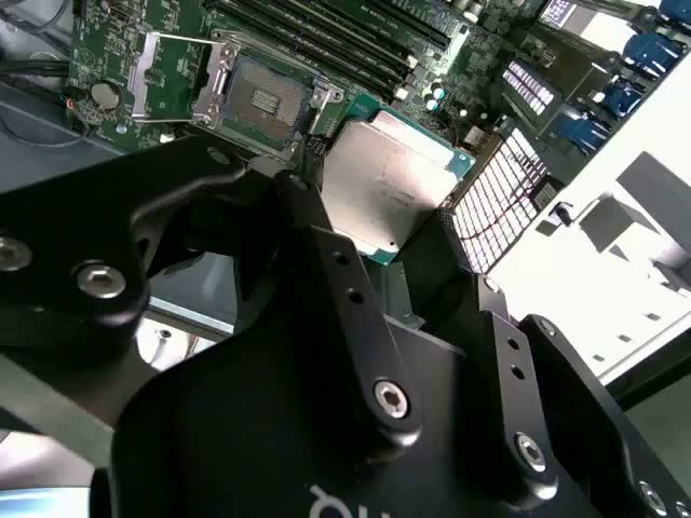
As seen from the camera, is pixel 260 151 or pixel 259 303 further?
pixel 260 151

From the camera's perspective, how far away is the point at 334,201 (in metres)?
0.143

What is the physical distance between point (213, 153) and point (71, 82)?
0.987 feet

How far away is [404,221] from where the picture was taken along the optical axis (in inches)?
5.83

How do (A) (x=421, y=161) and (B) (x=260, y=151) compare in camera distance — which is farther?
(B) (x=260, y=151)

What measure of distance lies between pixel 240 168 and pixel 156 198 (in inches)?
1.20

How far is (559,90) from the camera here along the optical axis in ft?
0.732

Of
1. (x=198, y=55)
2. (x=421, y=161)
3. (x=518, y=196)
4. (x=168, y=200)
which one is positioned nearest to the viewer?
(x=168, y=200)

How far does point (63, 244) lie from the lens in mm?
66

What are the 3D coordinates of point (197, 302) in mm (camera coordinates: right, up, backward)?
(-91, -28, -268)

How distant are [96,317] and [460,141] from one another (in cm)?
30.9

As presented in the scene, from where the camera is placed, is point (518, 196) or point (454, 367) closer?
point (454, 367)

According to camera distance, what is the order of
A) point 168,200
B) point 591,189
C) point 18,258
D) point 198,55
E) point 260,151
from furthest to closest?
1. point 260,151
2. point 198,55
3. point 591,189
4. point 168,200
5. point 18,258

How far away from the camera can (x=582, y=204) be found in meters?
0.201

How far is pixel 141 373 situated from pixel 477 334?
7.3cm

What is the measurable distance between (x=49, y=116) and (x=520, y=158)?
0.362m

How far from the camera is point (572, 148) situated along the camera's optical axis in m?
0.217

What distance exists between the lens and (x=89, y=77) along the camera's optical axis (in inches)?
12.68

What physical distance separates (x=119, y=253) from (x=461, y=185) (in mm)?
296

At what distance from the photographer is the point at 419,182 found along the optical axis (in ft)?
0.465

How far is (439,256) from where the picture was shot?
0.135 m

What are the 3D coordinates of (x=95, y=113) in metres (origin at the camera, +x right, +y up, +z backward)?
(-0.198, 0.115, -0.339)

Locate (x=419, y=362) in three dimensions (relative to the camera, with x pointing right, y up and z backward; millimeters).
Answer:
(16, -22, -88)
